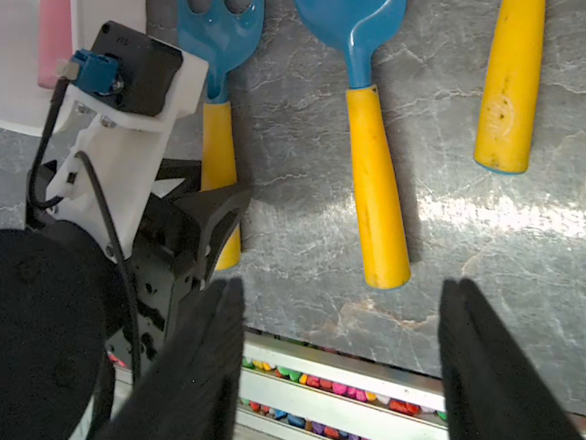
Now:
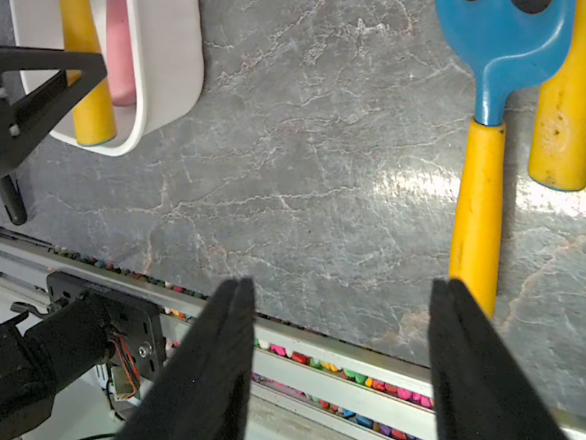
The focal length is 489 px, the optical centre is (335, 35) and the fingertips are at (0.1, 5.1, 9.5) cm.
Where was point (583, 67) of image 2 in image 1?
[525, 54]
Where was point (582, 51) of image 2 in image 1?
[528, 36]
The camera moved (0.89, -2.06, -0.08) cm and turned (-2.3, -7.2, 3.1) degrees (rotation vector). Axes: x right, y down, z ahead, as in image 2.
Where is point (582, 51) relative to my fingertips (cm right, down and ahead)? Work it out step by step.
Match in image 1: (528, 36)
Lens distortion: small
With the camera's turn undone = (528, 36) rotated by (2.3, 7.2, -3.1) degrees = (603, 3)
Parallax in y = 3 - 51 = -48 px
Pixels from centre = 3 - 35 = -32 px
Depth = (focal length * move down - pixels from centre * move ahead) / parallax = (489 * (-2.06) - (-32) * (-0.08)) / (-48) = (-1007.34 - 2.56) / (-48) = -1009.9 / (-48) = 21.0 cm
Right of the camera = (x - centre x) * depth / focal length = (582 - 335) * 21.0 / 489 = 10.6 cm
Down from the camera = (y - centre y) * depth / focal length = (51 - 35) * 21.0 / 489 = 0.7 cm
From the fingertips = (right, down, depth) - fingertips = (10.6, 0.7, 21.0) - (0.1, 5.1, 9.5) = (10.5, -4.4, 11.5) cm
Between the fingers? no
